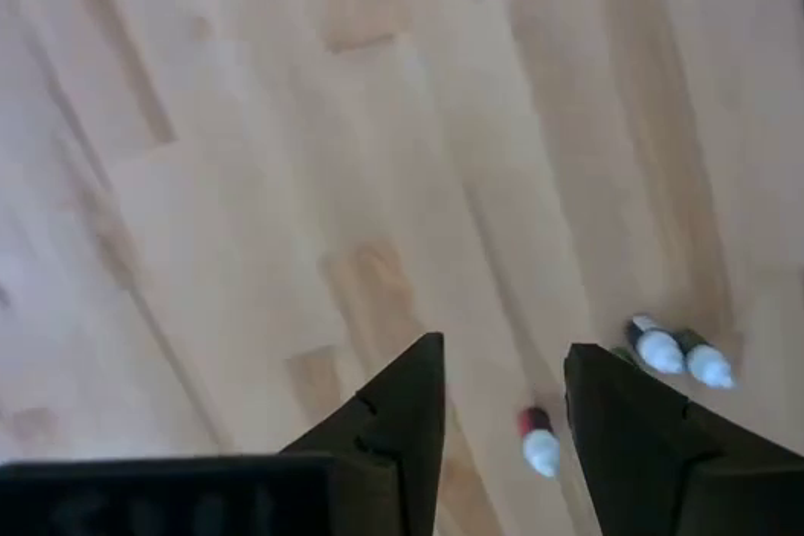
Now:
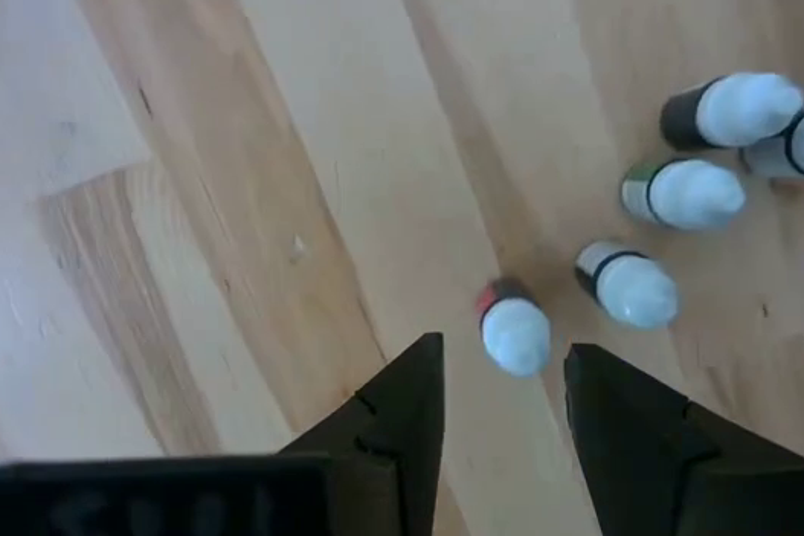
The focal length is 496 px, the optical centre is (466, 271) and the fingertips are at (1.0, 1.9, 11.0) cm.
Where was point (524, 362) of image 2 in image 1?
[546, 470]
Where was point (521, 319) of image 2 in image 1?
[546, 449]
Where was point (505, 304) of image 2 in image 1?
[537, 433]
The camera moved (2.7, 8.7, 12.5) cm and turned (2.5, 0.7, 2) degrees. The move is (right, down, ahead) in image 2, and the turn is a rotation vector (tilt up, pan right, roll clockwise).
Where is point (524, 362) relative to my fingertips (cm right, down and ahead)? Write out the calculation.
In image 1: (546, 470)
Lens distortion: small
With the camera's turn undone = (546, 470) rotated by (-2.5, -0.7, -2) degrees = (549, 492)
Disparity in y = 492 − 362 = 130 px
Pixels from centre = 492 − 271 = 221 px
Depth = (focal length × move down − pixels from centre × move ahead) ÷ disparity = (496 × 8.7 − 221 × 12.5) ÷ 130 = (4315.2 − 2762.5) ÷ 130 = 1552.7 ÷ 130 = 11.9 cm
Right of the camera = (x − centre x) × depth ÷ focal length = (524 − 466) × 11.9 ÷ 496 = 1.4 cm
Down from the camera = (y − centre y) × depth ÷ focal length = (362 − 271) × 11.9 ÷ 496 = 2.2 cm
Offset = (right, down, depth) − fingertips = (1.4, 2.2, 11.9) − (1.0, 1.9, 11.0) = (0.4, 0.3, 0.9) cm
Between the fingers? maybe
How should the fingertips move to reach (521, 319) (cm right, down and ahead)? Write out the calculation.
In image 1: (546, 449)
Lens distortion: small
With the camera's turn undone = (546, 449) rotated by (-2.5, -0.7, -2) degrees = (548, 471)
Disparity in y = 471 − 319 = 152 px
Pixels from centre = 471 − 271 = 200 px
Depth = (focal length × move down − pixels from centre × move ahead) ÷ disparity = (496 × 8.7 − 200 × 12.5) ÷ 152 = (4315.2 − 2500) ÷ 152 = 1815.2 ÷ 152 = 11.9 cm
Right of the camera = (x − centre x) × depth ÷ focal length = (521 − 466) × 11.9 ÷ 496 = 1.3 cm
Down from the camera = (y − centre y) × depth ÷ focal length = (319 − 271) × 11.9 ÷ 496 = 1.2 cm
Offset = (right, down, depth) − fingertips = (1.3, 1.2, 11.9) − (1.0, 1.9, 11.0) = (0.3, -0.7, 0.9) cm
Between the fingers? maybe
